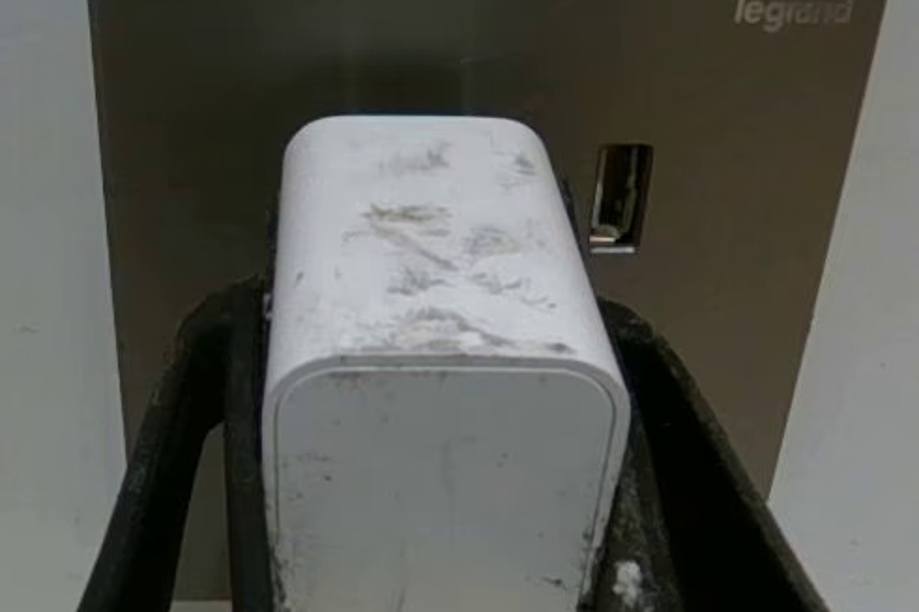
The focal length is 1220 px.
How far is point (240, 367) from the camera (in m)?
0.114
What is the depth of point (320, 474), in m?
0.099
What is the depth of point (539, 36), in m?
0.135
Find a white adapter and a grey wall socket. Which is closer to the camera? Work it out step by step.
White adapter: at (442, 438), depth ~ 9.8 cm
Grey wall socket: at (480, 45), depth ~ 13.6 cm
Comparison: 9.8 < 13.6
Closer: white adapter
